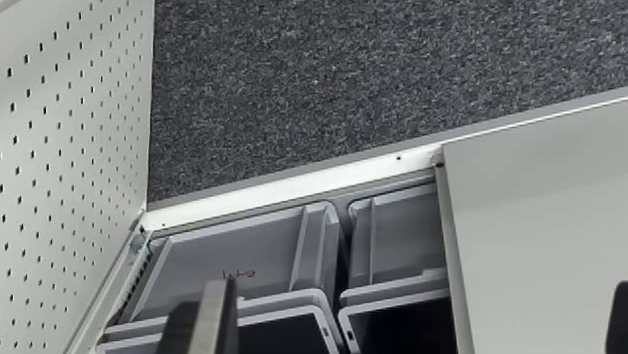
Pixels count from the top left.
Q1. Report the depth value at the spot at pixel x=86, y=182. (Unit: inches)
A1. 39.2 in

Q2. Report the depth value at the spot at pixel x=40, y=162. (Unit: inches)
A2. 31.7 in

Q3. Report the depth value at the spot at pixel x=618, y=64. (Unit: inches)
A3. 47.5 in

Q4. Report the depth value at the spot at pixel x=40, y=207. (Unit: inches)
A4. 32.7 in

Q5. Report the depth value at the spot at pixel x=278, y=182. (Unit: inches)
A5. 52.7 in

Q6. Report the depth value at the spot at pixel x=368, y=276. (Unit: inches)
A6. 42.8 in

